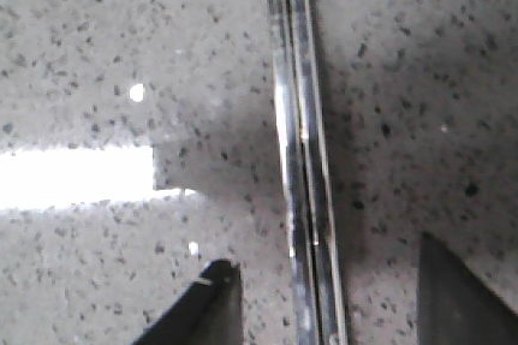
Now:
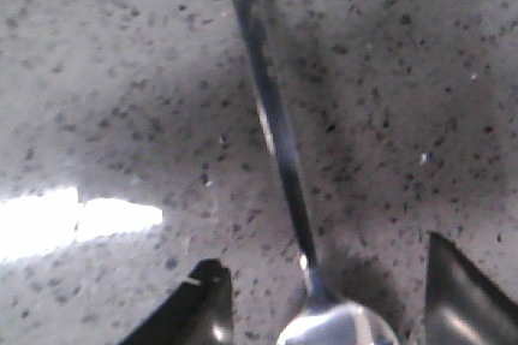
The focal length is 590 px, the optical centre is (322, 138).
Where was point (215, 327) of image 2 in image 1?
on the gripper
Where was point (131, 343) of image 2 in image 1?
on the gripper
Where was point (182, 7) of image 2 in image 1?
out of view
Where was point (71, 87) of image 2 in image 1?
out of view
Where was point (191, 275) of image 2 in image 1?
on the gripper
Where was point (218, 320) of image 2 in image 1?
on the gripper
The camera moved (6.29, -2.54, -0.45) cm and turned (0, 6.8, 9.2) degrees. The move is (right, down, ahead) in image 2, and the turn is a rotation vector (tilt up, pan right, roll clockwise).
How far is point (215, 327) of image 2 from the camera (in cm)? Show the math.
Match in image 1: it moves with the camera, so can't triangulate
Estimated depth ≈ 9.2 cm
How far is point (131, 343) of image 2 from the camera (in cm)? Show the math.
Match in image 1: it moves with the camera, so can't triangulate
Estimated depth ≈ 8.3 cm
